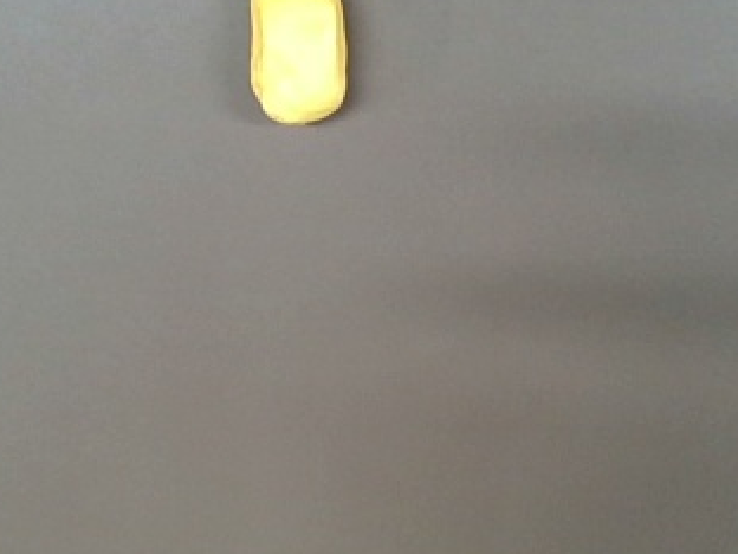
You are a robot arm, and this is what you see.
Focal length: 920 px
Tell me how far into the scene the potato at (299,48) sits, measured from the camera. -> Somewhere near 52.2 cm.
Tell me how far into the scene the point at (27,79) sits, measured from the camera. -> Somewhere near 58.0 cm.
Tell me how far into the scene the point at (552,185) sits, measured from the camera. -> Somewhere near 59.5 cm.
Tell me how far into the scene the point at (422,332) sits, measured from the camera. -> Somewhere near 62.5 cm.
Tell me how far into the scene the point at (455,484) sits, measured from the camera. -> Somewhere near 65.7 cm.
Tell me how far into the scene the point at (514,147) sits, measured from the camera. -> Somewhere near 58.9 cm.
